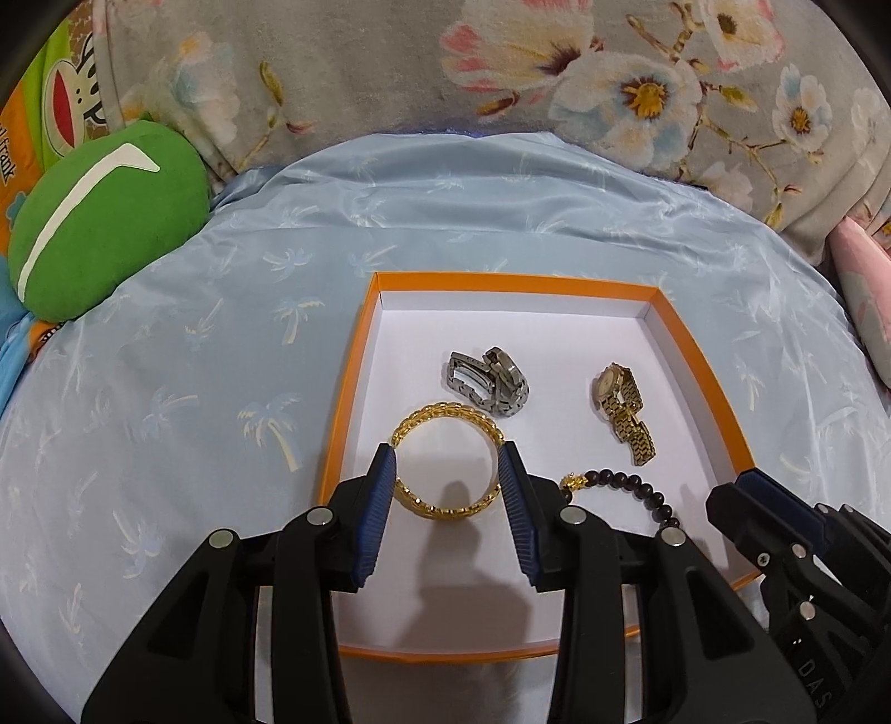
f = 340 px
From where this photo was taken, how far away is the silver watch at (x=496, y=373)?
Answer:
About 182 millimetres from the camera.
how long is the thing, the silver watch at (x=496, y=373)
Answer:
I'd say 49 millimetres.
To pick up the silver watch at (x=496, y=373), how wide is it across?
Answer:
Something like 32 millimetres.
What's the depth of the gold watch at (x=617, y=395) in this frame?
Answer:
Approximately 173 millimetres.
